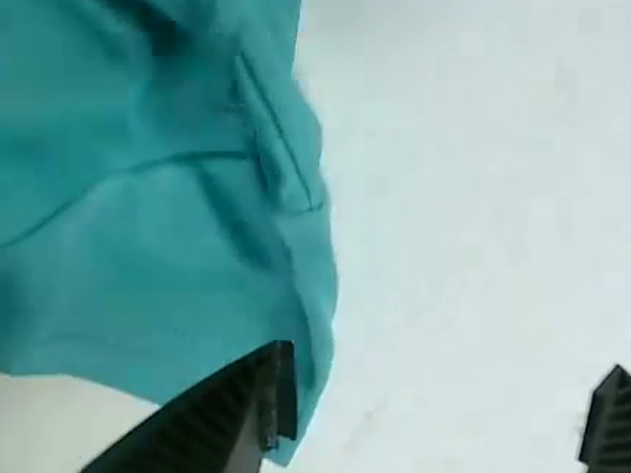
Work out how far the spot at (470, 398) is from the camera's viewpoint. Use inches. Roughly is fine. Say it as you would aloud. -> Nine inches.
In three-dimensional space, how far apart are the spot at (421, 186) and the spot at (194, 263)? Use inches. Roughly is fine. Say it as you would aloud. -> Three inches.
At what distance from the camera does the spot at (219, 408) appear? Use inches. Roughly is fine. Say it as you would aloud. -> Four inches.
